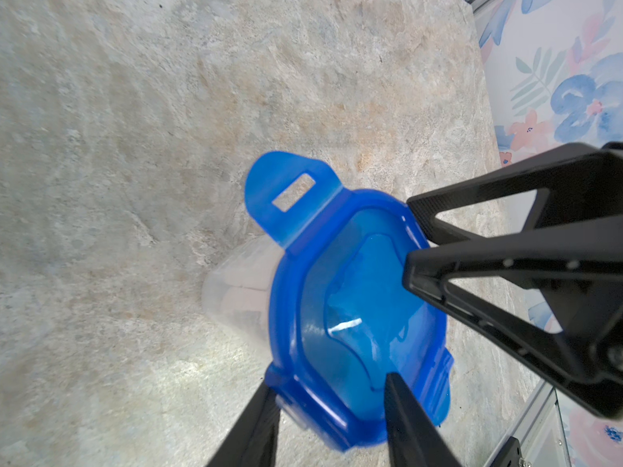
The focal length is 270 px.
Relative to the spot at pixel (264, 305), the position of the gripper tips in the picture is lower.
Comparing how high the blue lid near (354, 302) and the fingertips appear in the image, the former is higher.
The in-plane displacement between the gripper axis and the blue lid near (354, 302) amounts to 0.008 m to the right and 0.020 m up.
